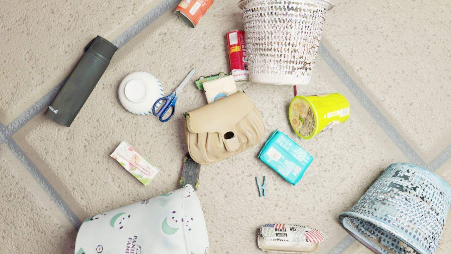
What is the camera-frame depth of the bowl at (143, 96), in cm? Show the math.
Edges: (117, 93), (163, 93)
True size across the line of sight ≈ 11.9 cm
Apparent size = 163 − 117 = 46 px
Focal length ≈ 320 px
Depth = focal length × true size / apparent size = 320 × 11.9 / 46 = 82.8 cm
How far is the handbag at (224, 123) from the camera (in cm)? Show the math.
Edges: (186, 144), (260, 114)
True size across the line of sight ≈ 19.9 cm
Apparent size = √((260 − 186)² + (144 − 114)²) = 80 px
Depth = focal length × true size / apparent size = 320 × 19.9 / 80 = 79.6 cm
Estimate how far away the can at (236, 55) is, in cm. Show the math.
Edges: (234, 30), (239, 80)
True size across the line of sight ≈ 13.4 cm
Apparent size = √((239 − 234)² + (80 − 30)²) = 50 px
Depth = focal length × true size / apparent size = 320 × 13.4 / 50 = 85.8 cm
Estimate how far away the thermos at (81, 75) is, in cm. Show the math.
Edges: (106, 39), (55, 122)
True size across the line of sight ≈ 25.4 cm
Apparent size = √((106 − 55)² + (122 − 39)²) = 97 px
Depth = focal length × true size / apparent size = 320 × 25.4 / 97 = 83.8 cm
